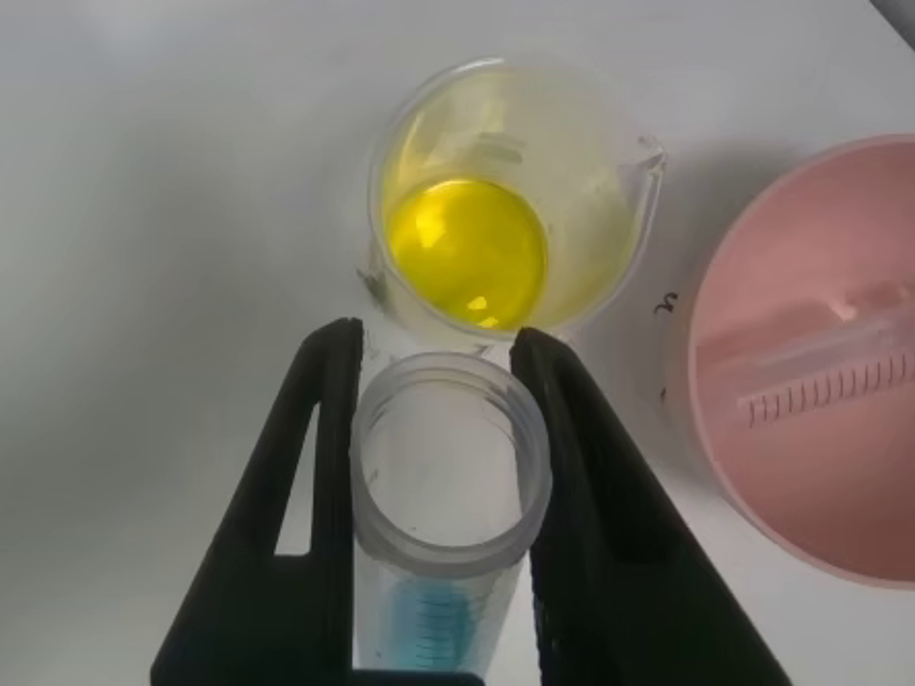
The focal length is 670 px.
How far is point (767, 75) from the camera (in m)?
0.292
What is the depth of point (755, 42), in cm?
29.2
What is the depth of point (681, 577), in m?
0.076
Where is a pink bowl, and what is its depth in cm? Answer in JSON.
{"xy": [889, 485], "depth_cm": 25.7}
